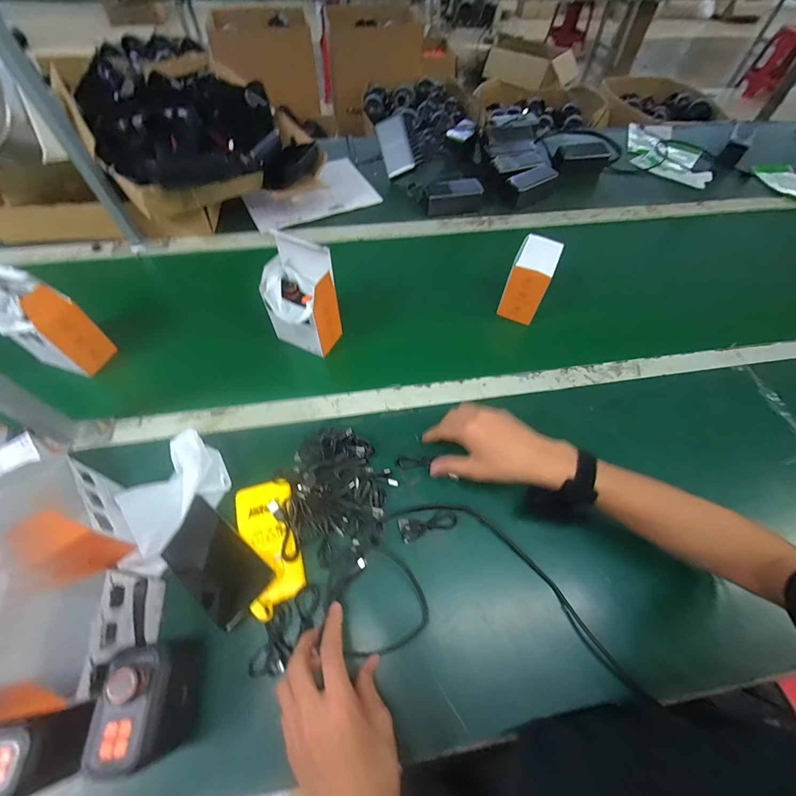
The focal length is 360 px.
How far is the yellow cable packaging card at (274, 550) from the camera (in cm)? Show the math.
Opposite edges: (250, 486), (271, 619)
True size ≈ 16.5 cm
Size in the image = sqrt((271 - 250)^2 + (619 - 486)^2) = 135 px
Depth = focal length * true size / size in the image = 360 * 16.5 / 135 = 44.0 cm
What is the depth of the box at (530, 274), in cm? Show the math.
Opposite edges: (546, 237), (512, 321)
True size ≈ 16.3 cm
Size in the image = sqrt((546 - 512)^2 + (321 - 237)^2) = 91 px
Depth = focal length * true size / size in the image = 360 * 16.3 / 91 = 64.5 cm
